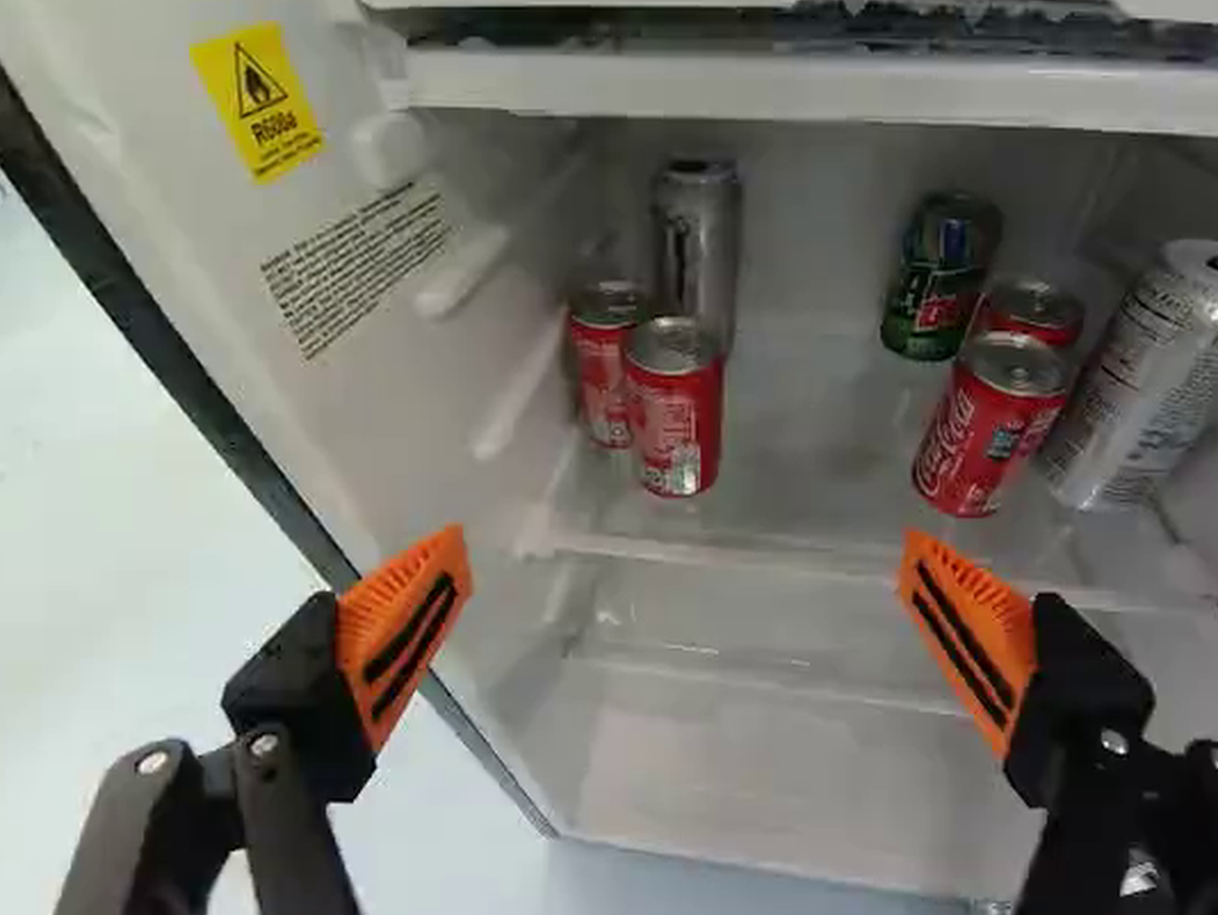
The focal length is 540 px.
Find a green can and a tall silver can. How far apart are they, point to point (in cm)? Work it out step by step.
Green can: at (938, 277), depth ≈ 40.5 cm
Tall silver can: at (1166, 377), depth ≈ 27.2 cm
Gap across the image ≈ 10.3 cm
Depth gap = 40.5 − 27.2 = 13.3 cm
Straight-line distance = √(gap across the image² + depth gap²) = √(10.3² + 13.3²) = 16.8 cm
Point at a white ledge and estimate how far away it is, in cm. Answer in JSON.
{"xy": [847, 81], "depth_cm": 16.0}
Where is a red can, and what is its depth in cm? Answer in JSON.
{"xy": [676, 411], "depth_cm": 30.7}
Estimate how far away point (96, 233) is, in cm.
12.3
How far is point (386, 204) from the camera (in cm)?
19.1
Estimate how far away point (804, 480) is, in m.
0.563
